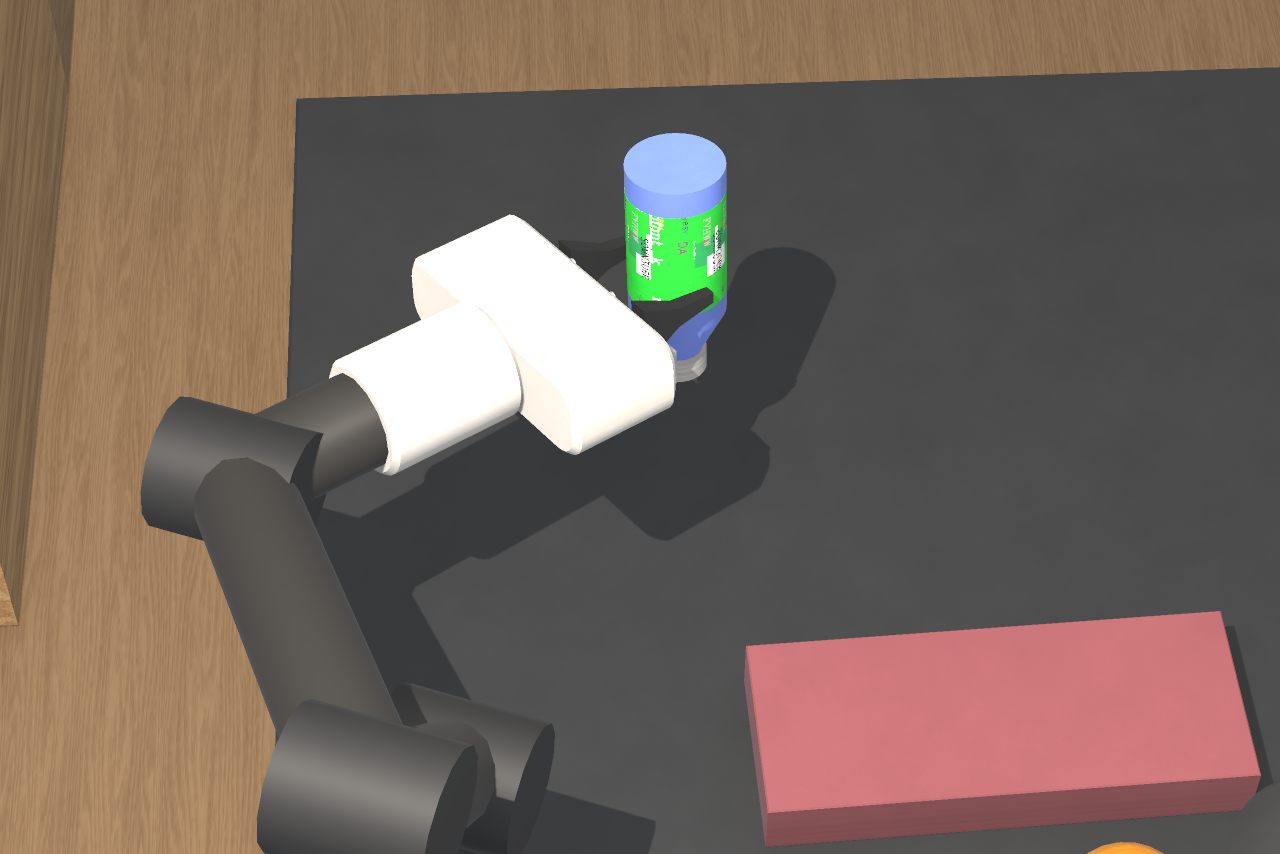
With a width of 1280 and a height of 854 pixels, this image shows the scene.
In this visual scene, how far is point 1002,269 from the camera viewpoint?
1.819 m

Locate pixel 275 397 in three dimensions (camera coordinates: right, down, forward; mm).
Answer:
(-321, -26, 2696)

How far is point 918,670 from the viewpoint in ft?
5.261

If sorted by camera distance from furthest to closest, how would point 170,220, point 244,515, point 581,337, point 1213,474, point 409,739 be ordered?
point 170,220 → point 1213,474 → point 581,337 → point 244,515 → point 409,739

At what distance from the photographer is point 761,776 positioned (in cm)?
157.4

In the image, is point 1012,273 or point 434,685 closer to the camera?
point 434,685

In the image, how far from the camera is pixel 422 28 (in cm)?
297.4

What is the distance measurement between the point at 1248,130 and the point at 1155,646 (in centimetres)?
41.9

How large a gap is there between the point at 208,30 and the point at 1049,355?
4.609 feet

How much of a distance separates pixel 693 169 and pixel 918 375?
290 mm

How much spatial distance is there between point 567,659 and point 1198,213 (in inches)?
19.45

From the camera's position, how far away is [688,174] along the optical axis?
1530 millimetres

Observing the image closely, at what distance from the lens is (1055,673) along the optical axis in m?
1.602

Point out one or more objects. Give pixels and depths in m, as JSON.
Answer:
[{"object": "bottle", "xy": [678, 233], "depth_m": 1.534}]

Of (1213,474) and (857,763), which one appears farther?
(1213,474)

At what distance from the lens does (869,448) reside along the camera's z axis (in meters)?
1.737

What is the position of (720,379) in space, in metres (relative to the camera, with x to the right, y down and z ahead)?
(0.046, -0.027, 1.768)

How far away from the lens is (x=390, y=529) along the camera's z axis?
1.703 metres
